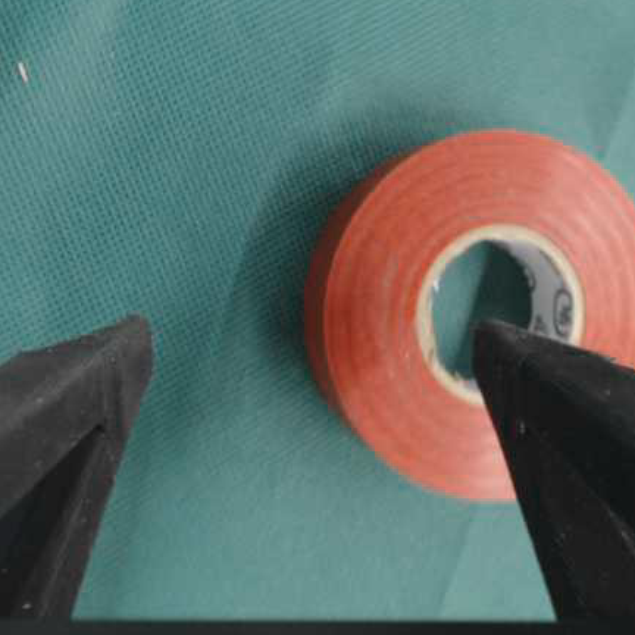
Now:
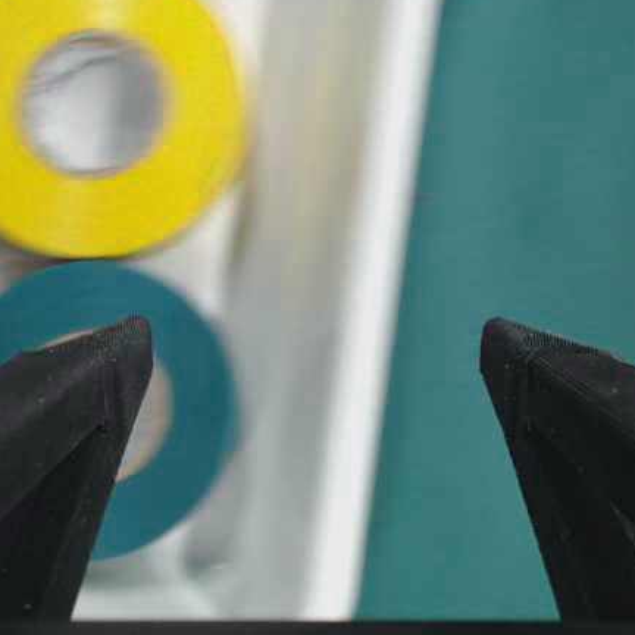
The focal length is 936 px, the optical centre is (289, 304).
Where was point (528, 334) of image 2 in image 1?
on the gripper
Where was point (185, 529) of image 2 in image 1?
out of view
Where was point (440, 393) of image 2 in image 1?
out of view
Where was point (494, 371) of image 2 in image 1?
on the gripper
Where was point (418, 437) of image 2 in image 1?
out of view
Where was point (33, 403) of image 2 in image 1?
on the gripper
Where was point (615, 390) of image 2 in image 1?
on the gripper
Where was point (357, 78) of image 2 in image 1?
out of view
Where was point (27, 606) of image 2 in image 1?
on the gripper
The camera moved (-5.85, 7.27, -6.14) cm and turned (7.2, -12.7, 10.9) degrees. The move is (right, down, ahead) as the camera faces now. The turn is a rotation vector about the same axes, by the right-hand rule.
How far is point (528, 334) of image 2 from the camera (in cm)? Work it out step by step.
Same point in image 1: it moves with the camera, so can't triangulate
Depth ~ 14.8 cm
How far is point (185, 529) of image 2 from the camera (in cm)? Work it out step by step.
Same point in image 1: out of view, so can't triangulate
Depth ~ 23.9 cm
